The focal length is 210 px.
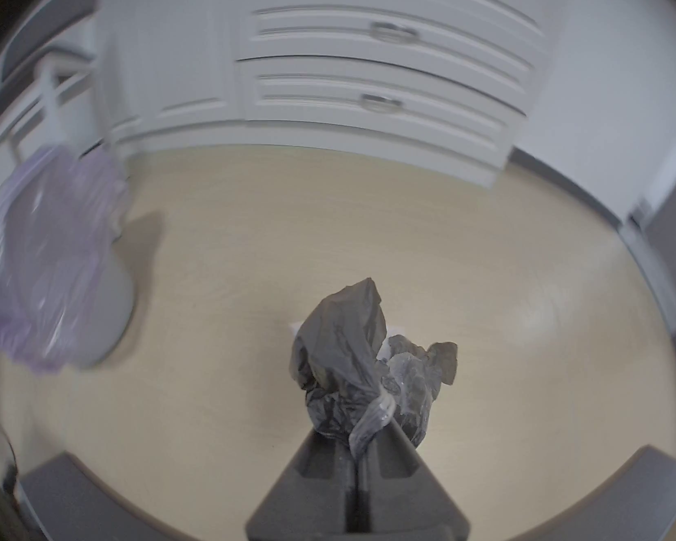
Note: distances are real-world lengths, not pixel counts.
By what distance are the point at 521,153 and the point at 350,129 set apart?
3.458 feet

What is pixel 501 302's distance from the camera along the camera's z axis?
0.302 m

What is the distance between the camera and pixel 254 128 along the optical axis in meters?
0.581

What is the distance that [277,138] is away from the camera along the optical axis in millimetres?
601

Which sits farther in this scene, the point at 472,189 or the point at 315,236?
the point at 472,189

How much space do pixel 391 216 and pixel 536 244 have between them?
1.400 feet

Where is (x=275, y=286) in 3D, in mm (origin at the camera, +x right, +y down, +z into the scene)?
(-88, 21, 291)

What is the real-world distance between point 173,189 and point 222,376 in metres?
0.497

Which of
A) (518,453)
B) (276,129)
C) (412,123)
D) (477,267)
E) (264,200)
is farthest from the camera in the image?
(276,129)

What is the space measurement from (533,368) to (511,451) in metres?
0.137

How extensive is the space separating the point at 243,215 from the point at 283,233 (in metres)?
0.101

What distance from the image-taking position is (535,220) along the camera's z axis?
0.515 m

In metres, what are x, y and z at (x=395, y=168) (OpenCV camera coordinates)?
(0.160, -0.293, 0.563)

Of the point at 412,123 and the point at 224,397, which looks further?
the point at 412,123

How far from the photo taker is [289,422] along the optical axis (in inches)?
7.36

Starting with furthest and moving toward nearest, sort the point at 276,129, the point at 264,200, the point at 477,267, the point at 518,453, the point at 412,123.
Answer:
the point at 276,129 > the point at 412,123 > the point at 264,200 > the point at 477,267 > the point at 518,453

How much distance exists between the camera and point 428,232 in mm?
393

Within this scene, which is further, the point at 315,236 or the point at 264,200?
the point at 264,200

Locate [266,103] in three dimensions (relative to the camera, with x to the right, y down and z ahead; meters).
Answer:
(-0.210, -0.480, 0.509)

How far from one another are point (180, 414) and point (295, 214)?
0.356 meters

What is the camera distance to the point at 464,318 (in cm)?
27.8

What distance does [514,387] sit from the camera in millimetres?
212

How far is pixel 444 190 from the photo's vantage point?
0.518 metres
